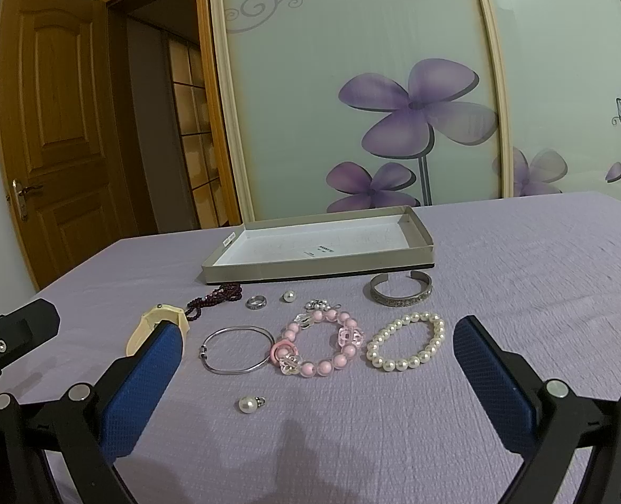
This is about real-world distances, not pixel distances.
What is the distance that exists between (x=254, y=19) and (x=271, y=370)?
0.949 m

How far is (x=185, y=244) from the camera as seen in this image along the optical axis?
2.003 ft

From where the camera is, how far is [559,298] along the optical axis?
25.5 centimetres

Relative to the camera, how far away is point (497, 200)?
57.7cm

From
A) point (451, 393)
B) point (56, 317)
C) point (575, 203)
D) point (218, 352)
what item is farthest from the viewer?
point (575, 203)

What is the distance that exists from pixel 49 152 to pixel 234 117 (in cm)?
99.4

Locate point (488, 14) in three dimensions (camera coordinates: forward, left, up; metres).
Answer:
(0.670, -0.534, 0.699)

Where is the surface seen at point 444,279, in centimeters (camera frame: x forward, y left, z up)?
(34.4, -15.0, -3.3)

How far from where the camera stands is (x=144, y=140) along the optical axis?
198.9cm

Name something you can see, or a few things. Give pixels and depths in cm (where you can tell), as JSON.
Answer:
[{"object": "tray", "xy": [319, 274], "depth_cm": 39.1}, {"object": "cuff", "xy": [401, 288], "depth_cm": 34.3}, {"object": "ring", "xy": [256, 303]}, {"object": "lone pearl", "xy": [249, 404], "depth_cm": 21.0}, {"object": "purple cloth", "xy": [558, 286], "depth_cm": 27.4}]

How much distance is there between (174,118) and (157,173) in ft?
2.044

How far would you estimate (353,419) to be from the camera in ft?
0.639

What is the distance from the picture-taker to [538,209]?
1.620 feet

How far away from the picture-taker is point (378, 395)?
0.211 metres

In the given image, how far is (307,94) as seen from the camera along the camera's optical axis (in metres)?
0.854

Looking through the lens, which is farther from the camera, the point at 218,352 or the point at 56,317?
the point at 218,352

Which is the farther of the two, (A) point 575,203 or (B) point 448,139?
(B) point 448,139

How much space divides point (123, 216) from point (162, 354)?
188.1cm
